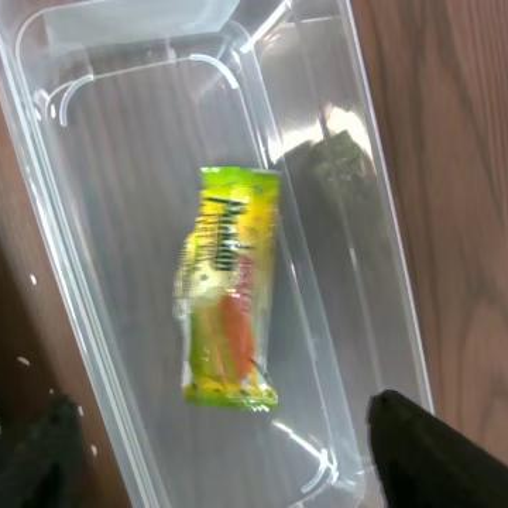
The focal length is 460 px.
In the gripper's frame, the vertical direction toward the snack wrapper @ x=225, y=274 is down.
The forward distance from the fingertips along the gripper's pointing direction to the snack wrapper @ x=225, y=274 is 14.0 cm.
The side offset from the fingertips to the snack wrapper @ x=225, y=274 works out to 0.3 cm right.
